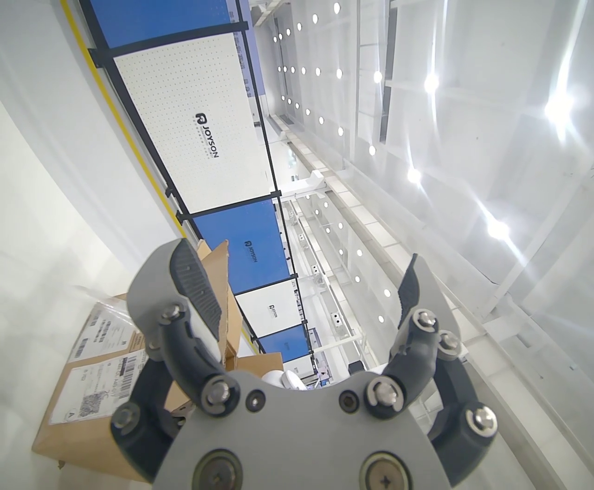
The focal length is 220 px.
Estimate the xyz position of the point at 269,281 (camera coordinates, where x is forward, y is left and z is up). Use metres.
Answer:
(3.547, 0.529, -0.590)

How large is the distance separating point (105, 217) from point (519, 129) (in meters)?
5.247

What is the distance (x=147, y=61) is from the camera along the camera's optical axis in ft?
5.383

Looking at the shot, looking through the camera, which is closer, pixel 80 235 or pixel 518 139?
pixel 80 235

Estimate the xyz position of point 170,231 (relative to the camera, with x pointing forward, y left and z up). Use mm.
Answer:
(2201, 1337, 139)

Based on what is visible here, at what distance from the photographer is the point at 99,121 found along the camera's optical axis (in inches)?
57.89

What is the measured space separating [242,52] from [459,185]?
4.562 m

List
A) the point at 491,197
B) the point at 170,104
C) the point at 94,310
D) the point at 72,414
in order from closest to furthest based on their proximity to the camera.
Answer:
the point at 72,414, the point at 94,310, the point at 170,104, the point at 491,197

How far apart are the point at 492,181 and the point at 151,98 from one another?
16.977 feet

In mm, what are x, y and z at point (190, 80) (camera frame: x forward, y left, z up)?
(1793, 956, 1394)

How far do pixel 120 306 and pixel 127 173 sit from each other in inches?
74.10

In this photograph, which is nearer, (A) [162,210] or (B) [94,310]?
(B) [94,310]

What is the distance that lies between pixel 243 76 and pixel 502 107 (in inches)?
158.10

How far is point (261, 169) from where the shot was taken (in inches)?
96.16

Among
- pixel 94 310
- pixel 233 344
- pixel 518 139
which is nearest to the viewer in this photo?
pixel 94 310

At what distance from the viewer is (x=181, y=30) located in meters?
1.578

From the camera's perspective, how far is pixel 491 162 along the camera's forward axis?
12.300ft

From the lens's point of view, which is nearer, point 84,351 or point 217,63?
point 84,351

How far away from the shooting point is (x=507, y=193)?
371.4 cm

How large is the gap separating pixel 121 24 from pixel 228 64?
79.4 cm

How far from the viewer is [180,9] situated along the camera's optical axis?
1.496m

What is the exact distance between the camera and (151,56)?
1.626m

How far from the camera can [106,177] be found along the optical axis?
143.3 cm
